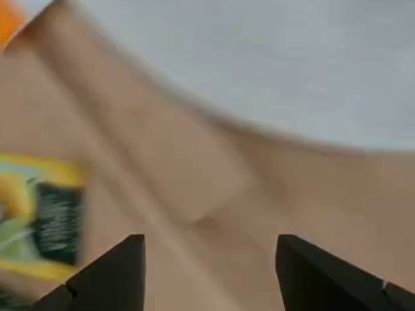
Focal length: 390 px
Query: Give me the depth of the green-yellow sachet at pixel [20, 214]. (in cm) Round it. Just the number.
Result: 21
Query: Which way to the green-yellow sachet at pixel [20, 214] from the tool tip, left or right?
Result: left
